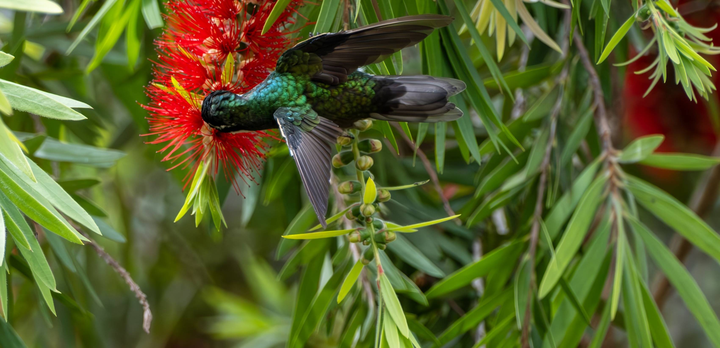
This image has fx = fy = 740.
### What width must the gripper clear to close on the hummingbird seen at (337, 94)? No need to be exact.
Somewhere near 9 centimetres.

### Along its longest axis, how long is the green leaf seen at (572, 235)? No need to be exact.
Probably 7 centimetres.

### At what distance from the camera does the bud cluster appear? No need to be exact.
I'd estimate 27 centimetres.

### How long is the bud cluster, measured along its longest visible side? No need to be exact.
Looks like 5 centimetres.

